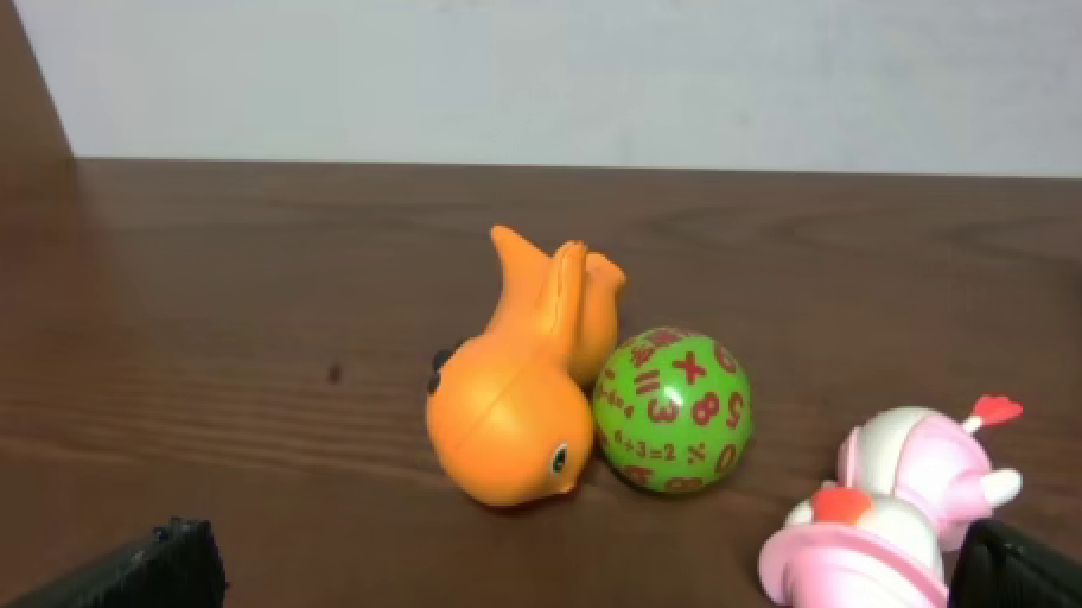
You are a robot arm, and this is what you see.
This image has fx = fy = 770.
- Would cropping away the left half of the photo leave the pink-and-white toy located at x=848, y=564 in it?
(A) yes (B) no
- A
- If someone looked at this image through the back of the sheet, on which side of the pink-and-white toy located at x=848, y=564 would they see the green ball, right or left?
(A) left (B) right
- B
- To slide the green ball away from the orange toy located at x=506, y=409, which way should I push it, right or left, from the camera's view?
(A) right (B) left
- A
